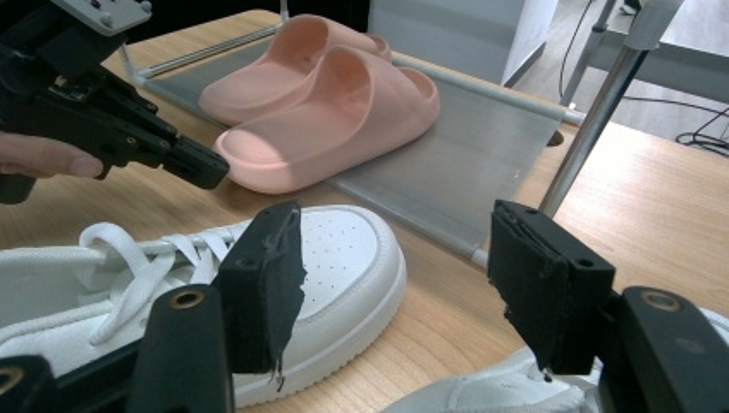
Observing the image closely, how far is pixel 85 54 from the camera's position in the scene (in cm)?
20.4

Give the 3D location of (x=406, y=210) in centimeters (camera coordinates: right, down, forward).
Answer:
(3.6, 0.4, 31.0)

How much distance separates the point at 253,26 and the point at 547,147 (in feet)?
1.590

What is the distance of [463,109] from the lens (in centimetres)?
43.4

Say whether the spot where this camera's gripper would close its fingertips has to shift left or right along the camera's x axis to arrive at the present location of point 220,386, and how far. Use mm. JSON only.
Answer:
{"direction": "left", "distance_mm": 27}

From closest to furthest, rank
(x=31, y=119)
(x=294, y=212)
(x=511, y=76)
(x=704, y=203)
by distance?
(x=294, y=212)
(x=31, y=119)
(x=704, y=203)
(x=511, y=76)

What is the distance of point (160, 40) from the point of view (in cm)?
55.1

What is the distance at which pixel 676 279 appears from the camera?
274 mm

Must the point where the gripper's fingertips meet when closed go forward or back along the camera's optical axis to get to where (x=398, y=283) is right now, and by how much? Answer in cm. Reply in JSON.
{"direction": "forward", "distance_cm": 10.9}

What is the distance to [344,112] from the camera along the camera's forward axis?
360 mm

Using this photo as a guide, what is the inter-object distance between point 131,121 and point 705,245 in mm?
446

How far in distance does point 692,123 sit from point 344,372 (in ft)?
7.252

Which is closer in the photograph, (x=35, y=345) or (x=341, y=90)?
(x=35, y=345)

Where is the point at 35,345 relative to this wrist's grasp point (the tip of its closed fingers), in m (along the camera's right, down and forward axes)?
(-0.117, 0.039, 0.010)

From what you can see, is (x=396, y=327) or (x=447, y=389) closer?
(x=447, y=389)

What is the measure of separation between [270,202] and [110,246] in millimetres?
161

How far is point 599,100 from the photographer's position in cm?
17.0

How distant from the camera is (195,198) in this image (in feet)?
1.030

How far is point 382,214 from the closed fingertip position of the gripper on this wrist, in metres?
0.197

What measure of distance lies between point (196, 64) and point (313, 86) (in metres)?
0.213

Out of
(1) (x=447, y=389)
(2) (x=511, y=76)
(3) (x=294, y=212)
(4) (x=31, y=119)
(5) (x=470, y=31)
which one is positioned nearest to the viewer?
(3) (x=294, y=212)

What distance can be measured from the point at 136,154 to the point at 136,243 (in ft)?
0.334

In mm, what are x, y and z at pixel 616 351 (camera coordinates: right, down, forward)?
(46, 27, 67)

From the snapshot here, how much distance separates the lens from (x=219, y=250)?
0.181 metres

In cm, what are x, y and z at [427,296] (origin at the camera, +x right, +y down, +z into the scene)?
(4.3, 6.2, 25.5)

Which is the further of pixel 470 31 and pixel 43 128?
pixel 470 31

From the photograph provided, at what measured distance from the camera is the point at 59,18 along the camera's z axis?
19.3 centimetres
